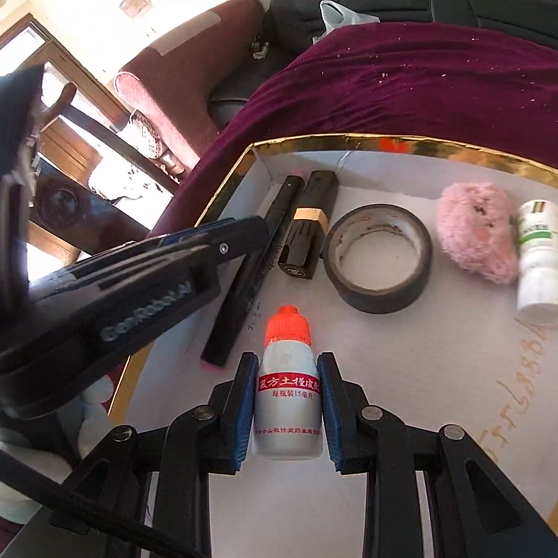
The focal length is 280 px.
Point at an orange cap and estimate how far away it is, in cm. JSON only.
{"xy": [285, 324], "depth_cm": 11.7}
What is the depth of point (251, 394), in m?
0.097
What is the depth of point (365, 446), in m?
0.067
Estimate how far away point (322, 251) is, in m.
0.158
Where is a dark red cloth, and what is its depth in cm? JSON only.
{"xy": [372, 97], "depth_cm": 20.8}
